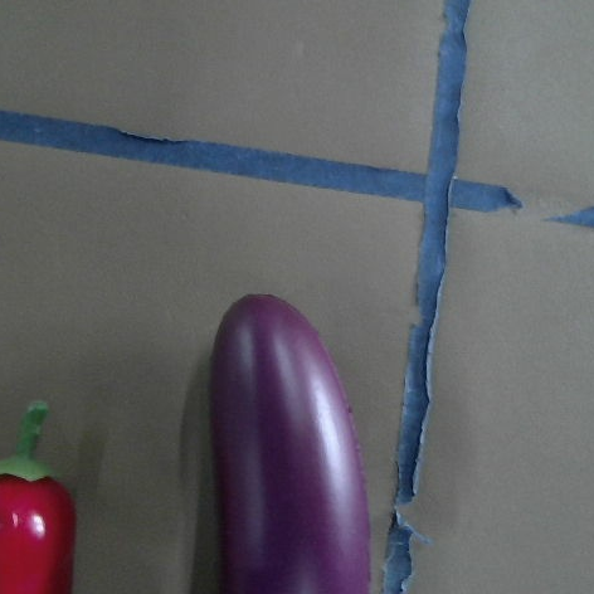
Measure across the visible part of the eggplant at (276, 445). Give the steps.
True size ≈ 4.1 cm
Endpoints: (213, 449), (357, 441)
Size in the image = sqrt((357 - 213)^2 + (449 - 441)^2) = 144 px
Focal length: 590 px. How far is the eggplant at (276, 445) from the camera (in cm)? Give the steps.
Depth = focal length * true size / size in the image = 590 * 4.1 / 144 = 16.8 cm
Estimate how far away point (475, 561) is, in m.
0.189
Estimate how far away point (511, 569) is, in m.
0.190
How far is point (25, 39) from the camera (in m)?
0.197
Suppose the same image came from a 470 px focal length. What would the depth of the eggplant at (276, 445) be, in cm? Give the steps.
Depth = focal length * true size / size in the image = 470 * 4.1 / 144 = 13.4 cm
